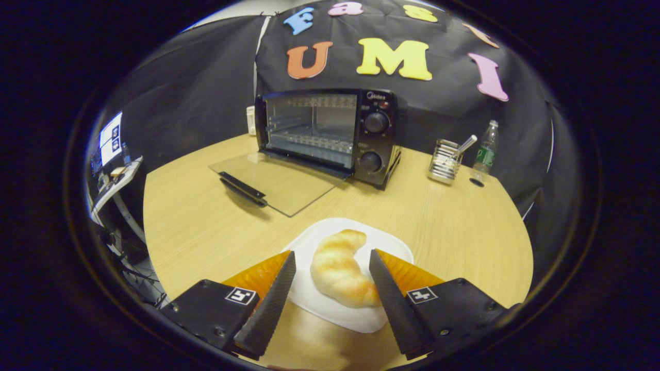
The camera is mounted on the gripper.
Which sits in front relative to the camera, the table @ column 207, row 227 or the croissant @ column 337, row 268? croissant
Depth check: is the spot at pixel column 411, row 228 in front of the spot at pixel column 458, row 149 from the camera's point of view? yes
Tell me the distance between the metal cup @ column 443, row 163 and the spot at pixel column 458, row 149. Give it in mm. 59
Along the viewing direction, how far away is the metal cup @ column 443, row 163, in mm? 338
